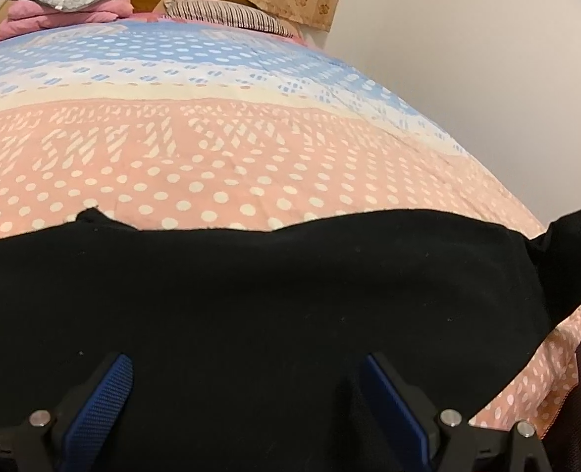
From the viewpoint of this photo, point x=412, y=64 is 1650 mm away.
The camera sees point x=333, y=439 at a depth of 104 mm.
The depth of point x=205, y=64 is 482 mm.
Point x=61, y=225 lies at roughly 124 mm from the camera.
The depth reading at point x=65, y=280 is 108 mm.
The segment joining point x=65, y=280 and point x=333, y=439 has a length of 138 mm.
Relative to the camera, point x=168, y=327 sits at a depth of 114 mm.
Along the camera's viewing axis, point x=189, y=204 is 186 mm out.
